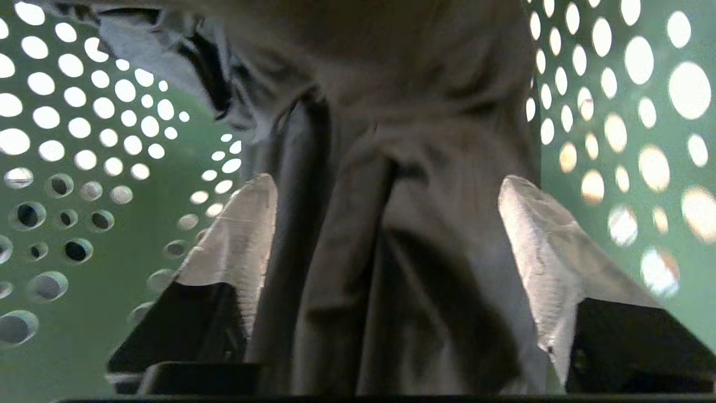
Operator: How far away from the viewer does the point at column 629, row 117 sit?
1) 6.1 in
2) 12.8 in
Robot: 1
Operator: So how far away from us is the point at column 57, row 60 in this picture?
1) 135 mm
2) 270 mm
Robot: 2
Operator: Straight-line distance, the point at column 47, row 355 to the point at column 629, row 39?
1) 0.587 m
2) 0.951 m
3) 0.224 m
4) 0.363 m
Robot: 4
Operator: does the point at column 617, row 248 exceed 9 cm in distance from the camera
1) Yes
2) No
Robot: 1
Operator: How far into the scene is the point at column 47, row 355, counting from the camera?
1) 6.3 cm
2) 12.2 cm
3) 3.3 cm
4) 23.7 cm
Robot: 4
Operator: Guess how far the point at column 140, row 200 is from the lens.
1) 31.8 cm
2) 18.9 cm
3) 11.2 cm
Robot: 1
